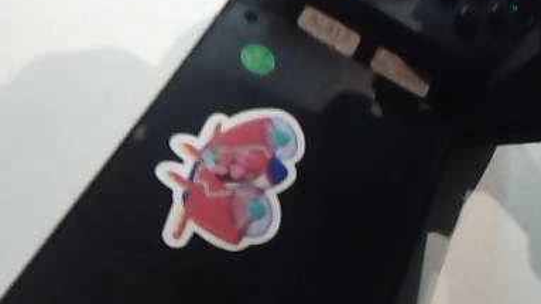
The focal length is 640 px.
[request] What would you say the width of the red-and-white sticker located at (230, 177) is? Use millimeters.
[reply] 35 mm
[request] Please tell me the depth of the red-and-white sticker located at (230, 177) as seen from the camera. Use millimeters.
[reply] 161 mm
